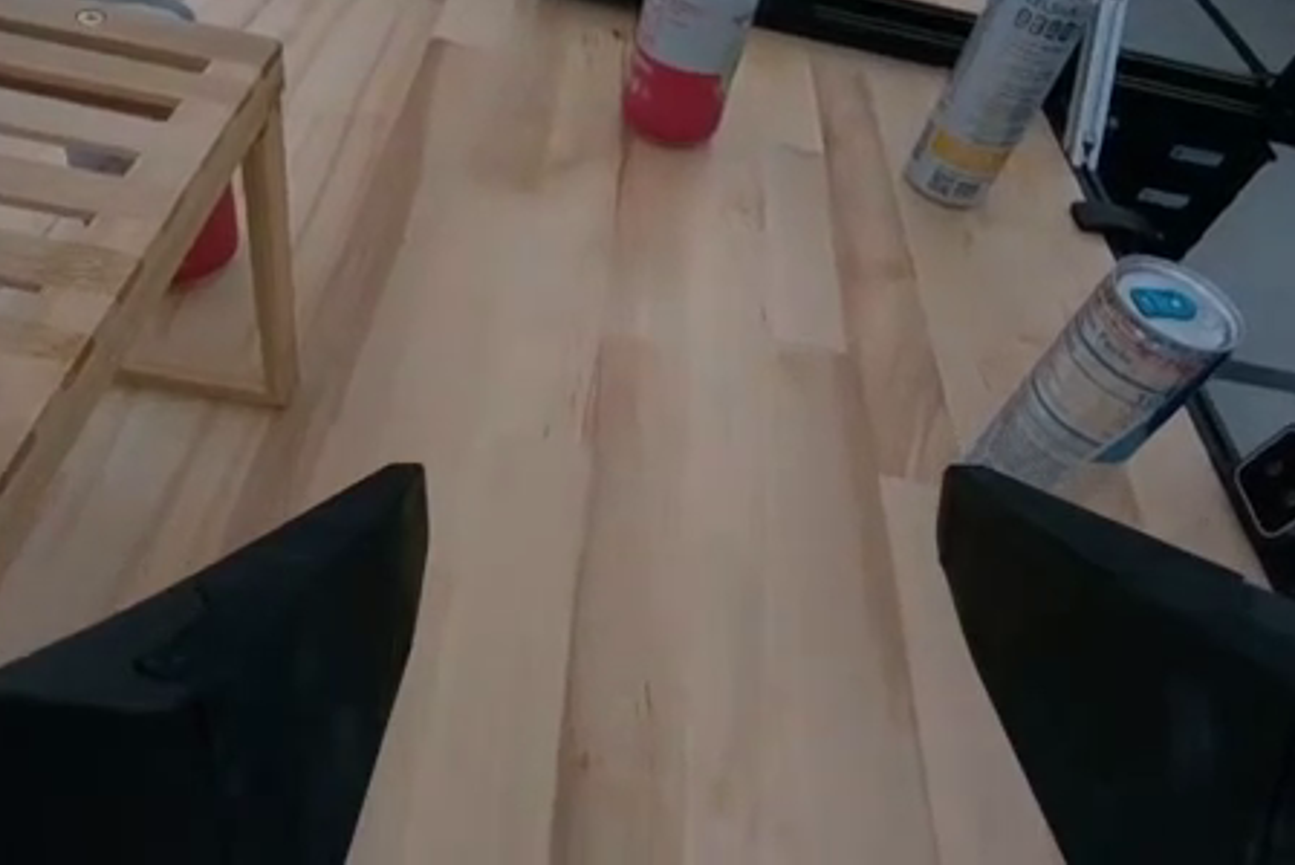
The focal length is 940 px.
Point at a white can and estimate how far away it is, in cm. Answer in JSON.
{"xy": [1149, 334], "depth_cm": 34.6}
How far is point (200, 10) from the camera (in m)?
0.618
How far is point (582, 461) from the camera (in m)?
0.422
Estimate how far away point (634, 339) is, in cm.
48.2
